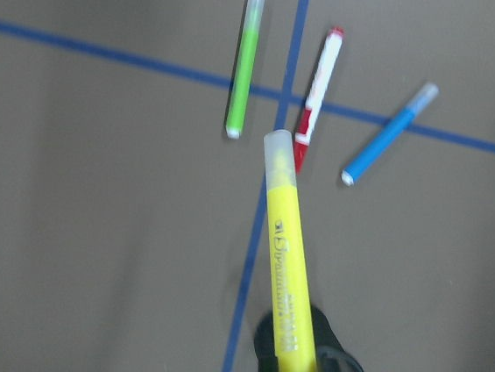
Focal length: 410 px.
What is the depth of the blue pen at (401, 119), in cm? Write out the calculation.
Physical size ≈ 14.1 cm
Endpoints: (343, 182), (435, 85)
Apparent size = sqrt((435 - 343)^2 + (182 - 85)^2) = 134 px
Distance = focal length * physical size / apparent size = 410 * 14.1 / 134 = 43.1 cm
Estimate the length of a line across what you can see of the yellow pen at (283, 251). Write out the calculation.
Physical size ≈ 1.5 cm
Endpoints: (270, 253), (303, 250)
Apparent size = sqrt((303 - 270)^2 + (253 - 250)^2) = 33 px
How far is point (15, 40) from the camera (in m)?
0.361
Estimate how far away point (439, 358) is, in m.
0.436
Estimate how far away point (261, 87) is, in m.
0.397
